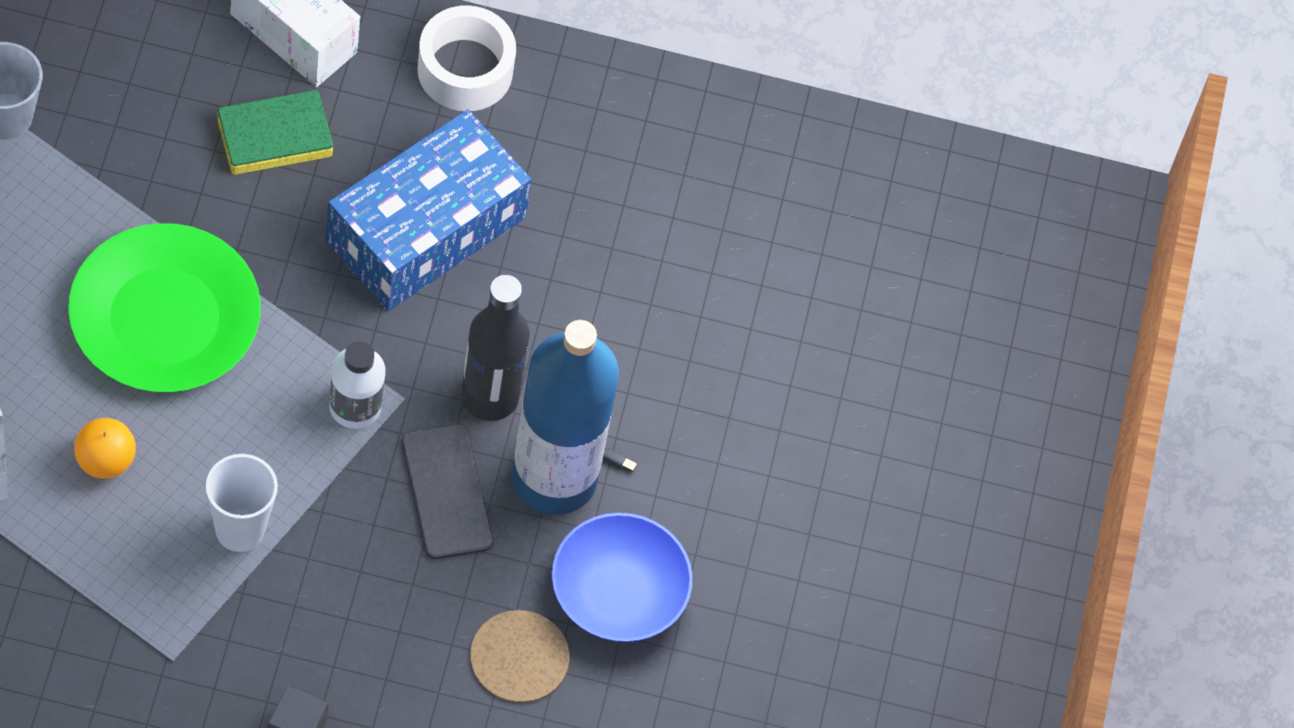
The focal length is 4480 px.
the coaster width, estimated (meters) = 0.10
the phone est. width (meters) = 0.07
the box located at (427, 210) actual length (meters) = 0.20
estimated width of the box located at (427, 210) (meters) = 0.13
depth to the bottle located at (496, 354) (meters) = 4.46
